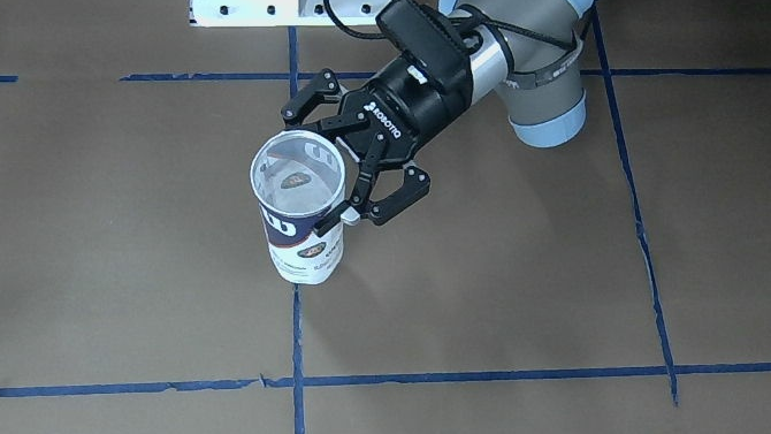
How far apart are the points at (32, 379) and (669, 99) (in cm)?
82.8
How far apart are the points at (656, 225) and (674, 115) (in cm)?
16.6
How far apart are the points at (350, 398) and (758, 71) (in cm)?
69.0
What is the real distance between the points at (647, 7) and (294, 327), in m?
0.657
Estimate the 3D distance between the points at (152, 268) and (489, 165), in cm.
41.5
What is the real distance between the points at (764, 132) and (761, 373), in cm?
32.8
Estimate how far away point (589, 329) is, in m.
0.879
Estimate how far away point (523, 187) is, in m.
0.949
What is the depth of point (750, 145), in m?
0.983
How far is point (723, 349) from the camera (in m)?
0.874
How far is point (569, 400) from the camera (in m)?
0.842
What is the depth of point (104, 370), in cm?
83.4
